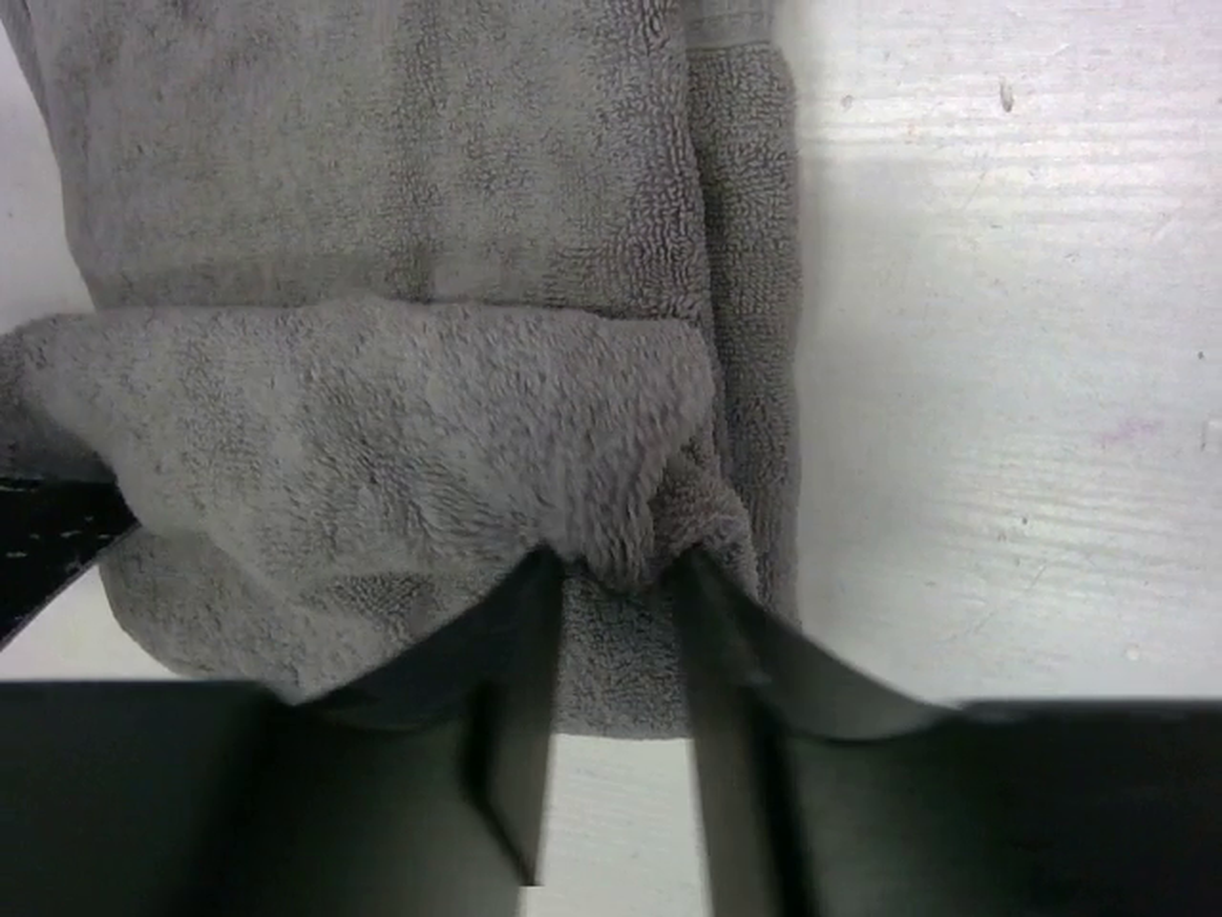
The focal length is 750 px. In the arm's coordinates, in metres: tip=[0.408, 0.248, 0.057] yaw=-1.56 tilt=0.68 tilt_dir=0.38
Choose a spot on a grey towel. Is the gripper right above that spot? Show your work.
Grey towel: pixel (440, 272)
Going straight down, the gripper lands at: (619, 560)
Error right in the image ~ -0.046 m
Error up in the image ~ 0.057 m
Image right, in the arm's axes = (cos(yaw), sin(yaw)) = (cos(-1.56), sin(-1.56)) = (0.011, -1.000)
Image up, in the arm's axes = (-sin(yaw), cos(yaw)) = (1.000, 0.011)
Move = error right * image right + error up * image up = -0.046 * (0.011, -1.000) + 0.057 * (1.000, 0.011) = (0.056, 0.047) m
Goal = tip + move = (0.408, 0.248) + (0.056, 0.047) = (0.464, 0.295) m
Distance to move = sqrt(0.056**2 + 0.047**2) = 0.073 m
Lined up (within 0.02 m)? 0.073 >= 0.02, so no
